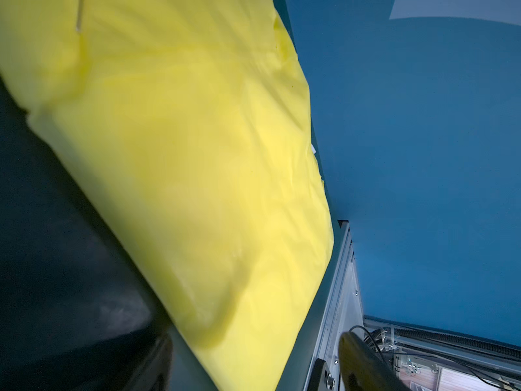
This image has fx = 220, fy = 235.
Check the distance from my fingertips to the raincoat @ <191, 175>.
The raincoat @ <191, 175> lies roughly 7 cm from the fingertips.

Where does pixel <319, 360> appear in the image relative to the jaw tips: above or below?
Pixel <319, 360> appears below the jaw tips in the image.

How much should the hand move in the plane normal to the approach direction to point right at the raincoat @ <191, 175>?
In the gripper frame, pointing the fingers straight at the raincoat @ <191, 175> calls for a shift of 3 cm left and 5 cm up.

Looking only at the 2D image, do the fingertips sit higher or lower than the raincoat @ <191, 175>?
The fingertips are lower in the 2D image.

